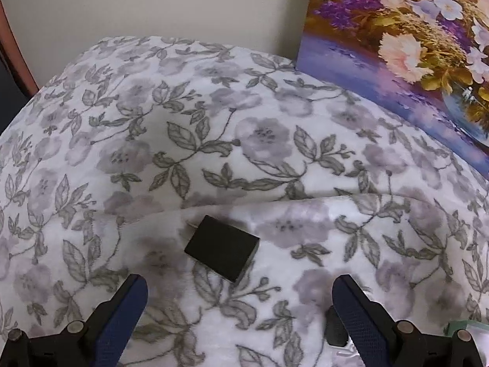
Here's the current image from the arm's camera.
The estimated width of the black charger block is 0.054 m.
